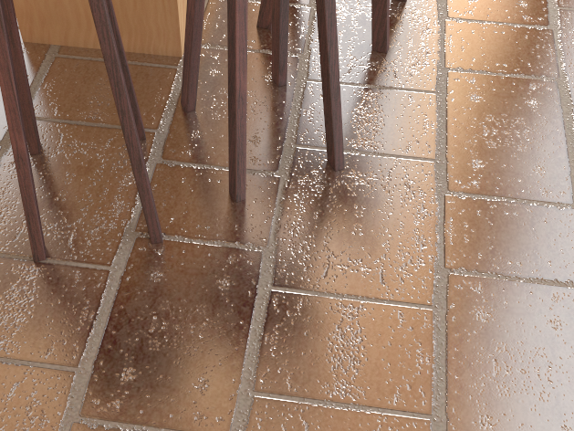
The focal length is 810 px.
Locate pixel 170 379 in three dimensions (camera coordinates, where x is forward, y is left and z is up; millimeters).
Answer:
(1854, 270, -379)

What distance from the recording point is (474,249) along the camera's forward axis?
84.1 inches

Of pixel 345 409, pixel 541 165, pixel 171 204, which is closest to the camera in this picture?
pixel 345 409

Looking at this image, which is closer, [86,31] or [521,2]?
[86,31]

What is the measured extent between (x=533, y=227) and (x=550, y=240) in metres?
0.06

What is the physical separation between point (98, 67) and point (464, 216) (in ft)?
4.09

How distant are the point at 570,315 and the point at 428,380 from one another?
417 mm

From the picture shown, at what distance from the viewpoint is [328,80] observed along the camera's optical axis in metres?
2.10

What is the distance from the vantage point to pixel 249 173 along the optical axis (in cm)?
229

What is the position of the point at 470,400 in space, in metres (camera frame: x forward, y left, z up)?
(1.84, -0.42, -0.42)

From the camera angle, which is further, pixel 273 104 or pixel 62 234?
pixel 273 104

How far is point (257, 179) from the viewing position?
7.48 feet

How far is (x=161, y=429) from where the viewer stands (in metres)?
1.77

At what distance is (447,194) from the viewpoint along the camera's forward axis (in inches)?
89.1

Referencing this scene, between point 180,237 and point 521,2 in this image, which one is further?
point 521,2

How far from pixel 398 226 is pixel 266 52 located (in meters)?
0.82

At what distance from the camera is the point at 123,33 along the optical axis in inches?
102

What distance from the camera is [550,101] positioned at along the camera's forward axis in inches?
99.8

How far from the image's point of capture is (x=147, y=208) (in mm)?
2034

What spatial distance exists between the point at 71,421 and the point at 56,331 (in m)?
0.25

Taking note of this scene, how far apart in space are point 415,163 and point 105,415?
1.12m

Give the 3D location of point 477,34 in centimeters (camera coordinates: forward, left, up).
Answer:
(275, -64, 61)

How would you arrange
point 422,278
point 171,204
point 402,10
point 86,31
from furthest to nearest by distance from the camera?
1. point 402,10
2. point 86,31
3. point 171,204
4. point 422,278
